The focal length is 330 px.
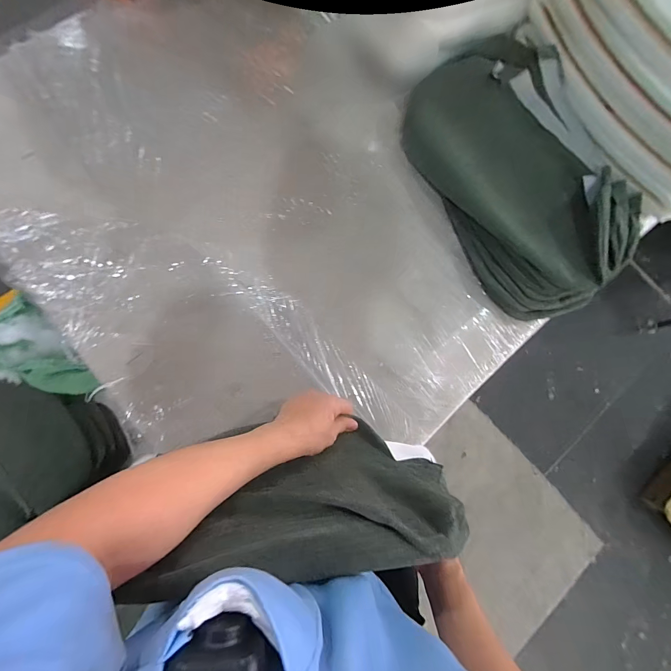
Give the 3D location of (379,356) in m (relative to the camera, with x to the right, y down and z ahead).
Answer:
(0.075, 0.035, 0.573)

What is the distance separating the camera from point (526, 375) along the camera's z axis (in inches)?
55.43

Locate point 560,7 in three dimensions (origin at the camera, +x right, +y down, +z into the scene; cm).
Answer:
(38.5, -56.2, 57.3)

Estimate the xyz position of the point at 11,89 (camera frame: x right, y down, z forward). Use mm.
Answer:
(-565, -430, 583)

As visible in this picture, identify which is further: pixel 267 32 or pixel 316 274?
pixel 267 32

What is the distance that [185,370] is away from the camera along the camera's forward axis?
1.789ft

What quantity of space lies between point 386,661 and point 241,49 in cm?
90.8

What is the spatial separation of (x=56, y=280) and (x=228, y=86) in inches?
18.39

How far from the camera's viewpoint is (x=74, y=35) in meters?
0.605

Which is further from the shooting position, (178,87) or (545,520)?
(545,520)

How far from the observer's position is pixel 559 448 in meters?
1.372

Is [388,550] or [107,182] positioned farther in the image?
[107,182]

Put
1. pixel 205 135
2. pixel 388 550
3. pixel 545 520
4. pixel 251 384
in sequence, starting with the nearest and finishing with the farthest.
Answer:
pixel 388 550 → pixel 251 384 → pixel 205 135 → pixel 545 520

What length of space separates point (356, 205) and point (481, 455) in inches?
44.43

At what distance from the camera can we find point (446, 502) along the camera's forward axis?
0.381 meters

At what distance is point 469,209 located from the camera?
0.581 metres

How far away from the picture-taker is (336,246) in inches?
22.55

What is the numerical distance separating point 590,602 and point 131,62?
2.088 metres

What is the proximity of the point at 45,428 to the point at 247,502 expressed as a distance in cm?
90.5

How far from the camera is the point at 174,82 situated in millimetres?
619

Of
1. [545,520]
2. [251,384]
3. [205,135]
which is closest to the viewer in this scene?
[251,384]

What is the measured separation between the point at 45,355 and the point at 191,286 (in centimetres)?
33.0

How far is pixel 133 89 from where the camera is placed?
0.604 metres
